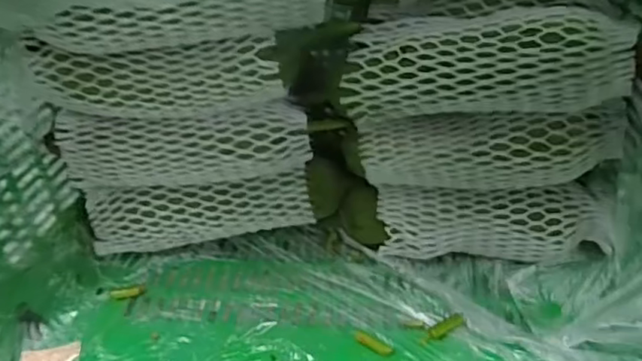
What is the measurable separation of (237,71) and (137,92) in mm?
88

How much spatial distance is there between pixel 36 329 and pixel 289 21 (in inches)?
13.90

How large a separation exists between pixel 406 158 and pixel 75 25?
29.6 centimetres

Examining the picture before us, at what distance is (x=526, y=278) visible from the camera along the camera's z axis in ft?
1.83

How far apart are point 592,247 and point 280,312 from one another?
0.30m

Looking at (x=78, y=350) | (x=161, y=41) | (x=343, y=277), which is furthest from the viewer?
(x=343, y=277)

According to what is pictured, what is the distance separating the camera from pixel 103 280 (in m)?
0.59

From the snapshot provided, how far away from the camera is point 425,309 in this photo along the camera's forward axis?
0.55 meters

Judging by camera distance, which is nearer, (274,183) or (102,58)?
(102,58)

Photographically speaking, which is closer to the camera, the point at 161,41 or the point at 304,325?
the point at 161,41

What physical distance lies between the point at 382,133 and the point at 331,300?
16.3 cm

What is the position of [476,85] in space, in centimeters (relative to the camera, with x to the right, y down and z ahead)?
(12.5, -7.6, 48.5)

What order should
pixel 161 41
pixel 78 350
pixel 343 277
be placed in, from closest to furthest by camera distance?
1. pixel 161 41
2. pixel 78 350
3. pixel 343 277

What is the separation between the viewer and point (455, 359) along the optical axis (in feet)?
1.63

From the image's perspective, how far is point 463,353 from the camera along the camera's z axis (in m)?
0.50

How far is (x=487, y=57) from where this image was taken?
0.47 meters

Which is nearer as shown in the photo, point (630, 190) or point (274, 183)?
point (630, 190)

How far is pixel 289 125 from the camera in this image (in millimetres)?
546

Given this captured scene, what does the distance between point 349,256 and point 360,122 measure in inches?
5.51

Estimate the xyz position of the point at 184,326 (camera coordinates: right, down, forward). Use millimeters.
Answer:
(-124, 132, 547)

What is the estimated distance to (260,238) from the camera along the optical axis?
2.078ft

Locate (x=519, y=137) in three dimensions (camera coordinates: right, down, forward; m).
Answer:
(0.166, -0.036, 0.506)

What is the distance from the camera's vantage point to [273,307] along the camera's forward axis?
56.1 centimetres
